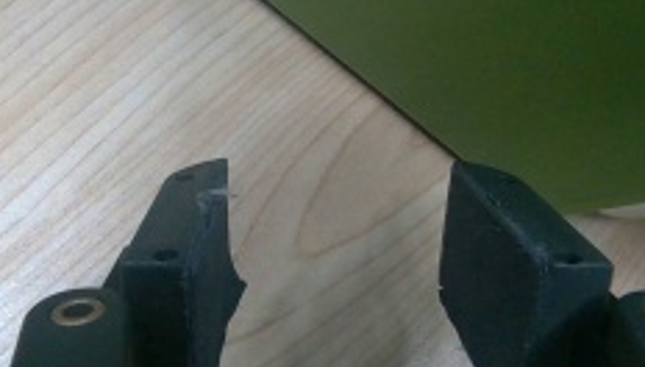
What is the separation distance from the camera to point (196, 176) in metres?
0.098

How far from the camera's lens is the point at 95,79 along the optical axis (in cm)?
15.9

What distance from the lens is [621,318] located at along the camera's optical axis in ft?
0.232

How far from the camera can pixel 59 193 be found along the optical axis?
14.2 centimetres

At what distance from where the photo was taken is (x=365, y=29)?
148 millimetres

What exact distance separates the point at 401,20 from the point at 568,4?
0.040 m

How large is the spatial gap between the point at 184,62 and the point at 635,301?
0.126 m

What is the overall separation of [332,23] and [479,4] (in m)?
0.047

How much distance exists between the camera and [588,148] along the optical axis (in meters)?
0.122

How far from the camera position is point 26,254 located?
0.134 metres

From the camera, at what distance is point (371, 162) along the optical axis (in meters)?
0.154

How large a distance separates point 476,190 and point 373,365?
0.177 feet

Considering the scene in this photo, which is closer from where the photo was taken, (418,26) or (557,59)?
(557,59)

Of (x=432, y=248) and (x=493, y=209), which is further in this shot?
(x=432, y=248)

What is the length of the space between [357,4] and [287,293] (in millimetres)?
70

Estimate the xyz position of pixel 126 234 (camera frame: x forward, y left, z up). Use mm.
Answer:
(139, 46, -12)

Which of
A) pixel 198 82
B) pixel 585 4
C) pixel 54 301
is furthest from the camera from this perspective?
pixel 198 82

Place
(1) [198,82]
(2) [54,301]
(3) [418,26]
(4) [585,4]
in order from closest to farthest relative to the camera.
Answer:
(2) [54,301], (4) [585,4], (3) [418,26], (1) [198,82]

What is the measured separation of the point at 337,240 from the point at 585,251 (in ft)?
0.238

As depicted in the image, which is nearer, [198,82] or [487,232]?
[487,232]

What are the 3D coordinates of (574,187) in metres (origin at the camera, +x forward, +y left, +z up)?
(0.114, -0.046, -0.001)

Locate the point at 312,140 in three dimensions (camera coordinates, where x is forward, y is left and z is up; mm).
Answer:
(156, 3, 11)

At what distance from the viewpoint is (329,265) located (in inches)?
5.53
